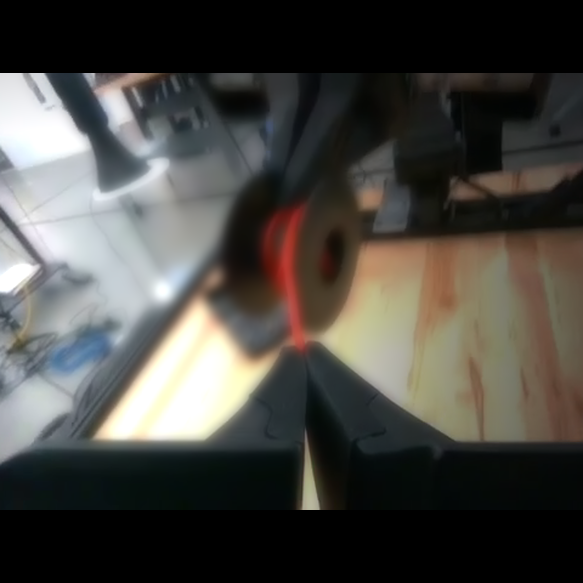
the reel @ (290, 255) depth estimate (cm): 15.6
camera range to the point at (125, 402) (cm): 50.5
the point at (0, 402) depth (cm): 184.3
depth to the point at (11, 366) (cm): 205.8
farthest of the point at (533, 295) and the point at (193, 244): point at (193, 244)
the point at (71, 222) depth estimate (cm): 370.0
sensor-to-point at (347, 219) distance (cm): 18.4
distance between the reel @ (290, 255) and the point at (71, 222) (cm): 419.5
